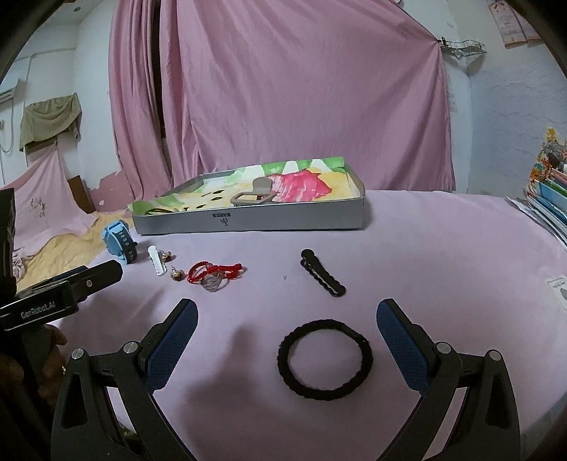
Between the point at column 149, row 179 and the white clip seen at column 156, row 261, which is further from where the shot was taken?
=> The point at column 149, row 179
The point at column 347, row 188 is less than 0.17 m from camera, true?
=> No
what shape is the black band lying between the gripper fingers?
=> It's a closed ring, roughly round.
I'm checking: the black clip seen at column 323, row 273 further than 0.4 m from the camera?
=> No
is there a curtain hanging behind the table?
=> Yes, a pink curtain hangs behind it.
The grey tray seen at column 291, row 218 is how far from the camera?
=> About 0.242 m
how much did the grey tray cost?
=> Can't tell the tray's price from a photo.
